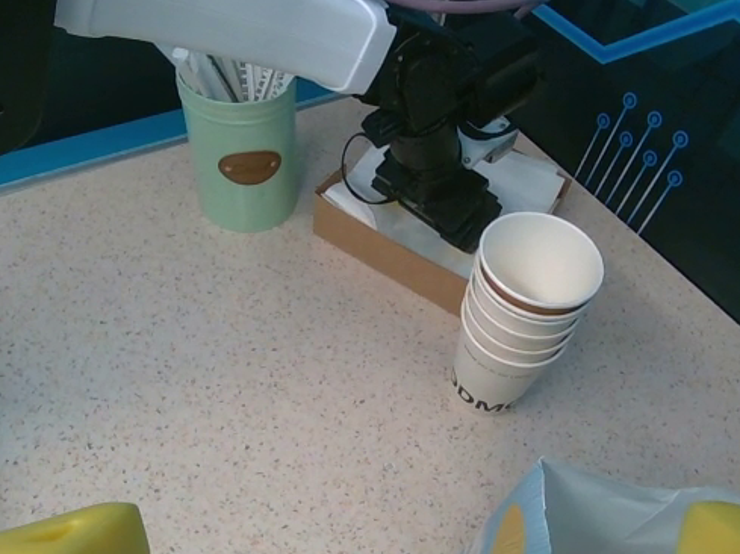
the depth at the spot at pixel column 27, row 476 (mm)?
approx. 453mm
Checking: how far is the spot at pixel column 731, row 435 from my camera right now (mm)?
approx. 532mm
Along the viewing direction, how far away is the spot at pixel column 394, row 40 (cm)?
approx. 37.0cm
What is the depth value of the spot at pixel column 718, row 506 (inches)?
approx. 3.2in
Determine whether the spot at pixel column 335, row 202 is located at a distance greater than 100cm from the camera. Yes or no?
no
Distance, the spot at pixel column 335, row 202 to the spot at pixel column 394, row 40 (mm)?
approx. 249mm
